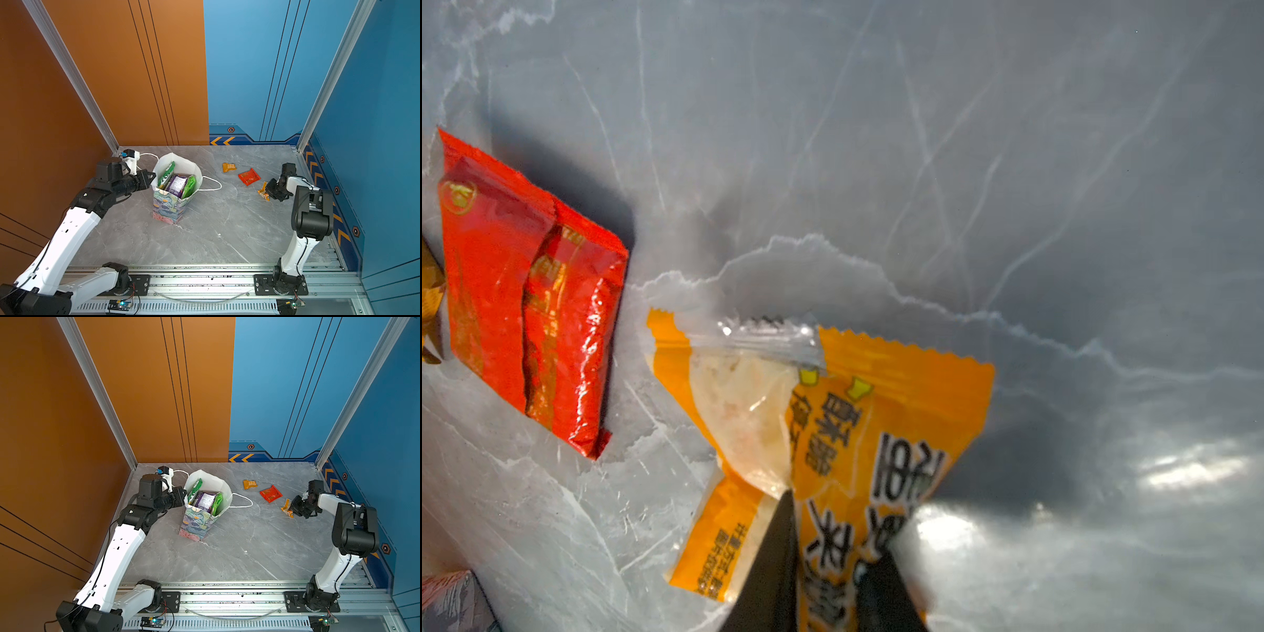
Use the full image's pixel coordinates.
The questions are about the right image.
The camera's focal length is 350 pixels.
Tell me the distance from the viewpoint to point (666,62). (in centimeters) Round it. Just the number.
9
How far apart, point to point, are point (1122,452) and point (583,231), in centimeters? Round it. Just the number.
15
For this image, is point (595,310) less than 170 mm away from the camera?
Yes
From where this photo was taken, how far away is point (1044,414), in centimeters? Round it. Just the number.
8
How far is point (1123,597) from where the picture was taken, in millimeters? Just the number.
82
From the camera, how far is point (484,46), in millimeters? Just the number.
119
